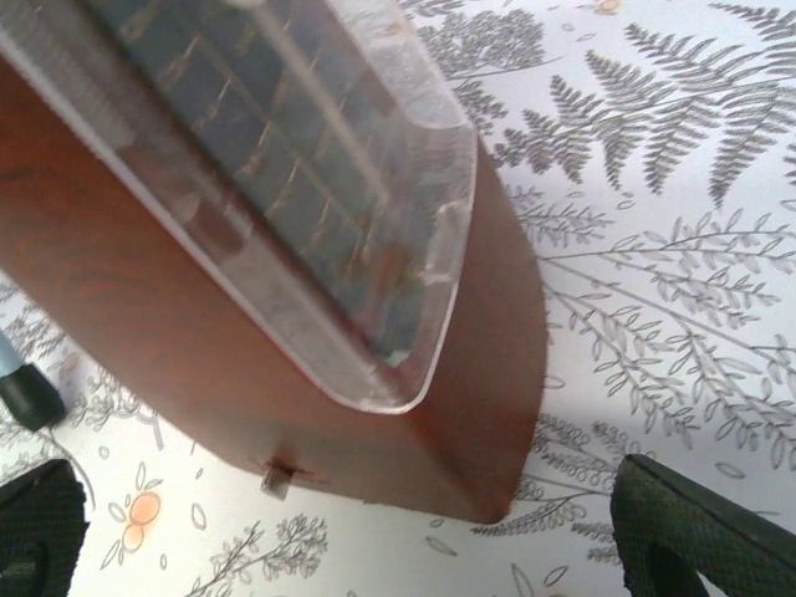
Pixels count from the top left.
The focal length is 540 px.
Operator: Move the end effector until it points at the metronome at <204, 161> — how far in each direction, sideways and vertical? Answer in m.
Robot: left by 0.020 metres / up by 0.058 metres
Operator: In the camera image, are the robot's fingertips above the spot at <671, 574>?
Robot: yes
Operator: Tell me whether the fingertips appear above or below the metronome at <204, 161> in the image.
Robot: below
